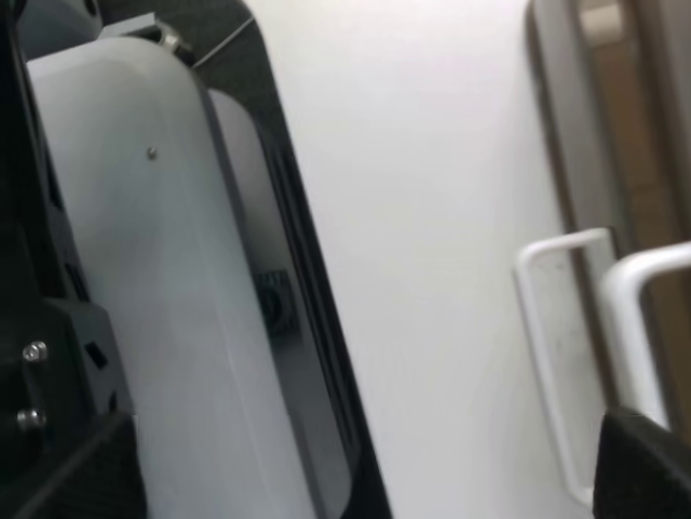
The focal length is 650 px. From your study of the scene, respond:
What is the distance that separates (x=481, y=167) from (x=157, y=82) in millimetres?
161

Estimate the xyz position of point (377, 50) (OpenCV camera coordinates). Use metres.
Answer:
(0.016, -0.100, 0.307)

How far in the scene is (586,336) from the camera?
300 mm

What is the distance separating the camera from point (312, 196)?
0.317 metres

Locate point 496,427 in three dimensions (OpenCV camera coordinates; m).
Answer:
(0.073, 0.078, 0.313)

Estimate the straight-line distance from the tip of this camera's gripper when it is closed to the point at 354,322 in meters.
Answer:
0.199

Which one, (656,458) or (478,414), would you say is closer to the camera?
(656,458)

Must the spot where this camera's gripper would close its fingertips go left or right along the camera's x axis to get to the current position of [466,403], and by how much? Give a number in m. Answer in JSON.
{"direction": "right", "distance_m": 0.055}

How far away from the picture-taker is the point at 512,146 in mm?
302

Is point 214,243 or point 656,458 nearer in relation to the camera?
point 656,458

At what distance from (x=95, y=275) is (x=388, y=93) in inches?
6.73

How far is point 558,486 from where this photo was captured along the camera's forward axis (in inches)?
12.29

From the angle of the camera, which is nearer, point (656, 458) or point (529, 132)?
point (656, 458)

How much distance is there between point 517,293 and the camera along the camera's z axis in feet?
0.993

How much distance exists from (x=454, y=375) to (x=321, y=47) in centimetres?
16.9

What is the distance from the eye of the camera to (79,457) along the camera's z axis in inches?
3.92

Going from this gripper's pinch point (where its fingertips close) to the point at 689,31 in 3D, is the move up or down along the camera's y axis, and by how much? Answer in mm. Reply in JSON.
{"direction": "up", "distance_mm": 102}

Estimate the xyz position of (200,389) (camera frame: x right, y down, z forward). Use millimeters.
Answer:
(-71, 63, 326)

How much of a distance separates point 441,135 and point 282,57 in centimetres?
8.5

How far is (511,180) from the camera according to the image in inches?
11.92

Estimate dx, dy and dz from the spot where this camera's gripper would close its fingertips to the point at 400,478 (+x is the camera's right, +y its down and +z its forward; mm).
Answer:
(23, 75, 202)

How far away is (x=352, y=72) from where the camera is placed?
310 millimetres

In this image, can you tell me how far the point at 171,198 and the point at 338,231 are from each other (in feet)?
0.275

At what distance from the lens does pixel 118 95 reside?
32.0 cm

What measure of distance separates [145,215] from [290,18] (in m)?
0.119
